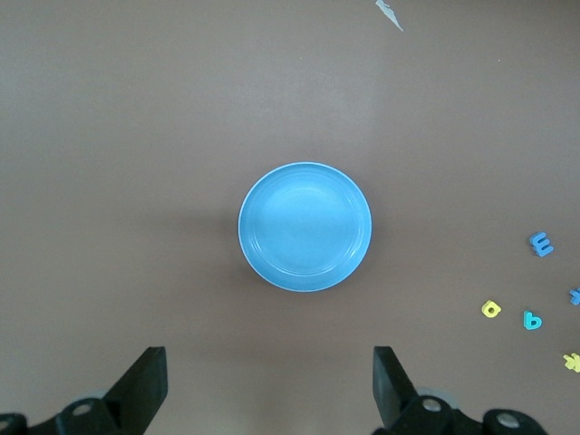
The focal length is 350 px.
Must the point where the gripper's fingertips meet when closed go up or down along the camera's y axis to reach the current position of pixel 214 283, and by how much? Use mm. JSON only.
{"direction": "down", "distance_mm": 36}

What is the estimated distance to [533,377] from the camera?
1.964 ft

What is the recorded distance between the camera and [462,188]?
536 mm

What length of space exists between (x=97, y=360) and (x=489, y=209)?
0.683 m

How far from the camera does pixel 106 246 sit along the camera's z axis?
54.6cm

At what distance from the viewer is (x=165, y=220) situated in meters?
0.539

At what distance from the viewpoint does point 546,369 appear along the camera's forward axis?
0.596m

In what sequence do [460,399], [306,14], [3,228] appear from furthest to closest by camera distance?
[460,399] > [3,228] > [306,14]

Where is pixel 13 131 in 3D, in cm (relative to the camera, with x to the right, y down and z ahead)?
(-41.1, -13.2, 51.2)

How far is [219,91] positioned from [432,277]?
1.428 ft

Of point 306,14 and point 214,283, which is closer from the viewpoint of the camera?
point 306,14

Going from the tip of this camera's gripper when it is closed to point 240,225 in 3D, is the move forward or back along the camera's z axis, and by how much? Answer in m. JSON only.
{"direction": "forward", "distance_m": 0.352}

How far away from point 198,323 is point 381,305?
300mm

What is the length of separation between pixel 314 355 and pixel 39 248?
1.546ft

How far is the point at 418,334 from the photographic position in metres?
0.581

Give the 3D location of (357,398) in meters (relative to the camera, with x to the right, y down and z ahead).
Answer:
(0.111, 0.304, 0.601)

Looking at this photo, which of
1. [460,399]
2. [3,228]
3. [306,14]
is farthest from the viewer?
[460,399]

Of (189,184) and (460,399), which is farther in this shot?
(460,399)

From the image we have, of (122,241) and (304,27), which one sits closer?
(304,27)

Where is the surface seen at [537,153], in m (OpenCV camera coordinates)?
(0.371, -0.103, 0.526)

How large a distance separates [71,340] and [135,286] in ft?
0.487

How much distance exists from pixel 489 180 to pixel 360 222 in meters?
0.210

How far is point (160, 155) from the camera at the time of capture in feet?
1.709

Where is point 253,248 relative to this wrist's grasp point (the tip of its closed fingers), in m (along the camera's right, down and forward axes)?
(-0.049, -0.021, 0.368)

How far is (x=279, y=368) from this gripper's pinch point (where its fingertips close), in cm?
46.4

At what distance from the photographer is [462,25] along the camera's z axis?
1.615ft

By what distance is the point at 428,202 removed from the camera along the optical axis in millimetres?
539
